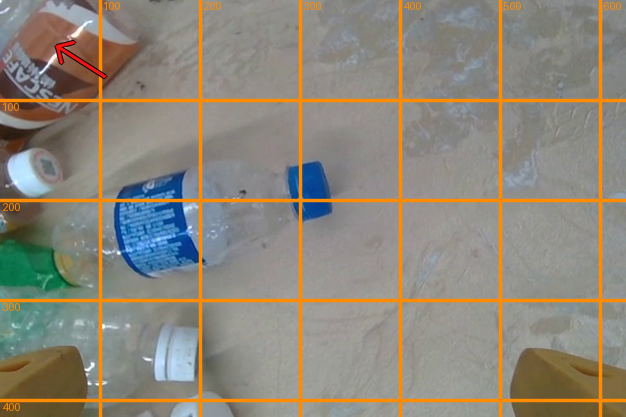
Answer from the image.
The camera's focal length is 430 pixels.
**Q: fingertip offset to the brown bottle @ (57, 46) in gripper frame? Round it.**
15 centimetres left; 5 centimetres up; 22 centimetres forward.

